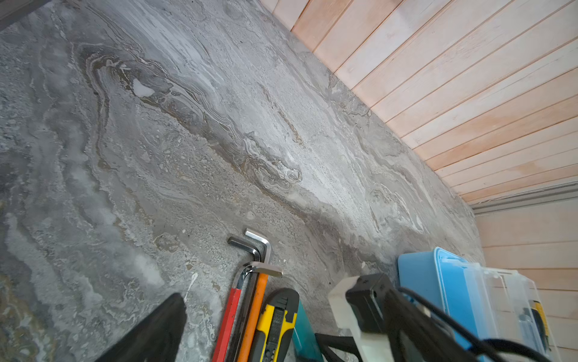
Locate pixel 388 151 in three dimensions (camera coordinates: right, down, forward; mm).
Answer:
(266, -81, 514)

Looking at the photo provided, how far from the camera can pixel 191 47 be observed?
0.920ft

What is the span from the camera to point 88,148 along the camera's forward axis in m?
0.187

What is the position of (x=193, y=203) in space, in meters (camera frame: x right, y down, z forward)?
(-0.099, 0.018, 0.223)

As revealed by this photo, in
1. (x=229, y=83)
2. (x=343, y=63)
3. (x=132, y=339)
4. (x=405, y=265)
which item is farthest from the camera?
(x=343, y=63)

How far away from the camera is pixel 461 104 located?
0.509 m

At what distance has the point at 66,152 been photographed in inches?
6.99

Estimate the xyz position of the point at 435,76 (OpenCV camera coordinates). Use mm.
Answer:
(354, -238, 473)

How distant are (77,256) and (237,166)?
0.167 meters

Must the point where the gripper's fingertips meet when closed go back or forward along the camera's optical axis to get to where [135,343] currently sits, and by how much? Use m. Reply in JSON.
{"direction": "back", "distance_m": 0.028}

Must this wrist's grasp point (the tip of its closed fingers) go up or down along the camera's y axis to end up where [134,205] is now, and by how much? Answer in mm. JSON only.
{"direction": "up", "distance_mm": 33}

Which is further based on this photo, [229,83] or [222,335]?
[229,83]

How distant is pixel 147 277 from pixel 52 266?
0.210 feet

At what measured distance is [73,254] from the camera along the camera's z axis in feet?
0.532

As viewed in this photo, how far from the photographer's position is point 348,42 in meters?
0.454

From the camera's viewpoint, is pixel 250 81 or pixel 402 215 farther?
pixel 402 215

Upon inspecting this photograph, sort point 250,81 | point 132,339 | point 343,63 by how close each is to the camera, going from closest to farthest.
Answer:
1. point 132,339
2. point 250,81
3. point 343,63

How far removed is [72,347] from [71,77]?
0.721ft

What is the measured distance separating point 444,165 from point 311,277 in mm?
657

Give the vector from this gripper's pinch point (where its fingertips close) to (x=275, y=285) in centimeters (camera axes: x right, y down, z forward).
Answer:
(-0.9, 6.3, 15.5)

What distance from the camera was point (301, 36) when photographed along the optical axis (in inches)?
18.22

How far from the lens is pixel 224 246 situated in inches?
9.02

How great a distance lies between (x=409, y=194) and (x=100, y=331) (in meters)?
0.591

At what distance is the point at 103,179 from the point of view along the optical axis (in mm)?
186

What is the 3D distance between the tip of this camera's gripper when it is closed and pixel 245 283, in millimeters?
147

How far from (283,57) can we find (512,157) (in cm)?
72.7

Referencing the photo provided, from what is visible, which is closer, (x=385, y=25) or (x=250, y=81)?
(x=250, y=81)
